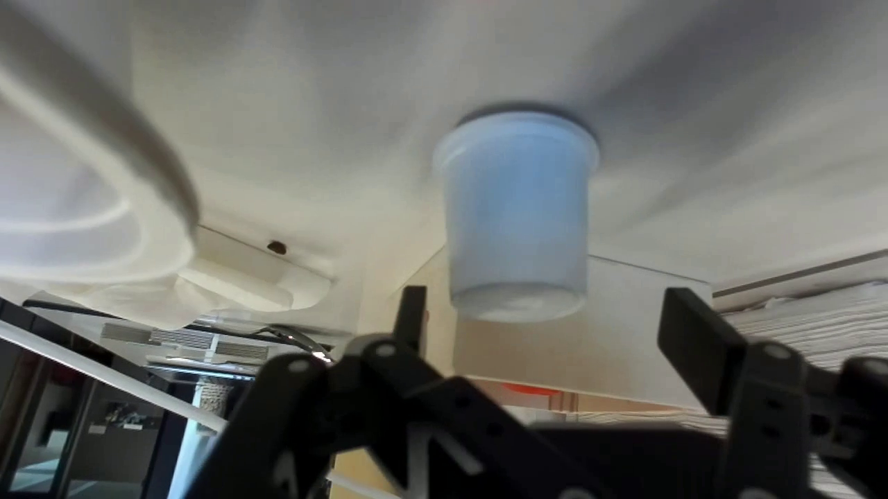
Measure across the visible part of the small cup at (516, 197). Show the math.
Actual span ≈ 6.3 cm
Edges: (516, 105), (516, 322)
Apparent span = 322 - 105 = 217 px
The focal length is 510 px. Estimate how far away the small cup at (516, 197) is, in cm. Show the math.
Distance = focal length · actual span / apparent span = 510 · 6.3 / 217 = 14.8 cm
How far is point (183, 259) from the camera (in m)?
0.093
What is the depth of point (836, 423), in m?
0.111
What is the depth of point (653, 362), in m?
0.244
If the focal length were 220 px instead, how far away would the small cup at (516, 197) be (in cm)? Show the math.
Distance = focal length · actual span / apparent span = 220 · 6.3 / 217 = 6.4 cm
